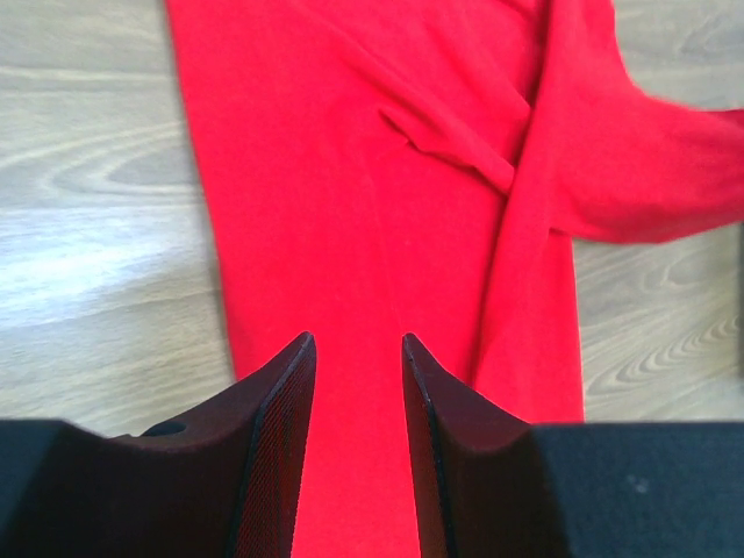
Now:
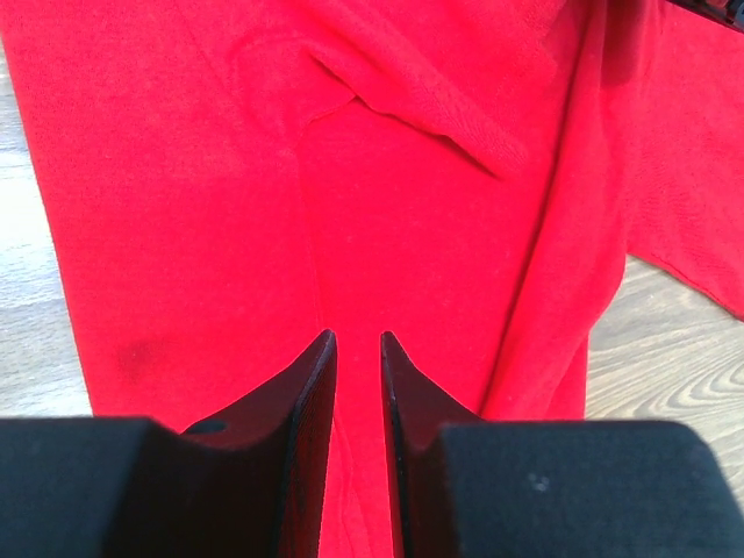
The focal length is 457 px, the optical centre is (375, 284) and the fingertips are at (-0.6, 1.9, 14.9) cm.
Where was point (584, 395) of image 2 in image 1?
[579, 362]
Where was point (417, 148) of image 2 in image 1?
[448, 175]
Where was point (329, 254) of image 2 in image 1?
[395, 254]
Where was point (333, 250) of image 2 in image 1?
[397, 251]
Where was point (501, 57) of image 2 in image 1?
[500, 111]
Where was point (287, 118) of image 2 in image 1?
[367, 156]
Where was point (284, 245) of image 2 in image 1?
[367, 249]
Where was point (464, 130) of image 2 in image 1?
[485, 163]
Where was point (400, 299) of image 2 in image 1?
[442, 286]
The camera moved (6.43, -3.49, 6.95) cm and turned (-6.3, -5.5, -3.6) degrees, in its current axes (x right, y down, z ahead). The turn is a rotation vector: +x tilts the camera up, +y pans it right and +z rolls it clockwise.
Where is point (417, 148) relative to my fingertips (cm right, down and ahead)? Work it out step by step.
Match in image 1: (448, 175)
Lens distortion: small
Corrected for the turn = (448, 175) rotated by (6.3, 5.5, 3.6) degrees = (506, 124)
Parallax in x = 506 - 417 = 89 px
Pixels from centre = 506 - 375 = 131 px
Depth = (focal length * move right - pixels from centre * move ahead) / parallax = (457 * 6.43 - 131 * 6.95) / 89 = (2938.51 - 910.45) / 89 = 2028.06 / 89 = 22.8 cm
Right of the camera = (x - centre x) * depth / focal length = (417 - 375) * 22.8 / 457 = 2.1 cm
Down from the camera = (y - centre y) * depth / focal length = (148 - 284) * 22.8 / 457 = -6.8 cm
From the fingertips = (right, down, depth) - fingertips = (2.1, -6.8, 22.8) - (-0.6, 1.9, 14.9) = (2.7, -8.7, 7.9) cm
Between the fingers? no
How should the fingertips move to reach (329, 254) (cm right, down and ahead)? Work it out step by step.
Match in image 1: (395, 254)
Lens distortion: small
Corrected for the turn = (395, 254) rotated by (6.3, 5.5, 3.6) degrees = (443, 205)
Parallax in x = 443 - 329 = 114 px
Pixels from centre = 443 - 375 = 68 px
Depth = (focal length * move right - pixels from centre * move ahead) / parallax = (457 * 6.43 - 68 * 6.95) / 114 = (2938.51 - 472.6) / 114 = 2465.91 / 114 = 21.6 cm
Right of the camera = (x - centre x) * depth / focal length = (329 - 375) * 21.6 / 457 = -2.2 cm
Down from the camera = (y - centre y) * depth / focal length = (254 - 284) * 21.6 / 457 = -1.4 cm
From the fingertips = (right, down, depth) - fingertips = (-2.2, -1.4, 21.6) - (-0.6, 1.9, 14.9) = (-1.6, -3.3, 6.7) cm
Between the fingers? no
